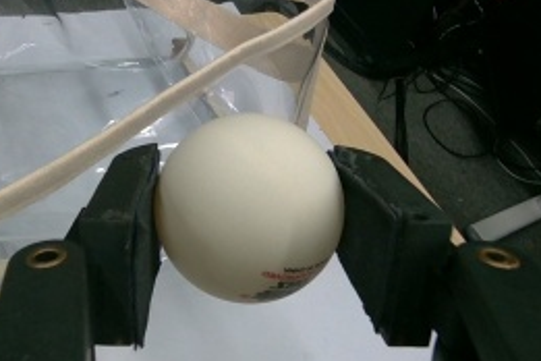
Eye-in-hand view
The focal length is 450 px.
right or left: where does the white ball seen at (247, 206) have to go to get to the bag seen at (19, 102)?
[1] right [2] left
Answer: 2
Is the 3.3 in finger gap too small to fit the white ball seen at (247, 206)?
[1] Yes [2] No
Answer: 2
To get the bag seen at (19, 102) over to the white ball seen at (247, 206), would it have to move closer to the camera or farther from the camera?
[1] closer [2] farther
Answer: 1
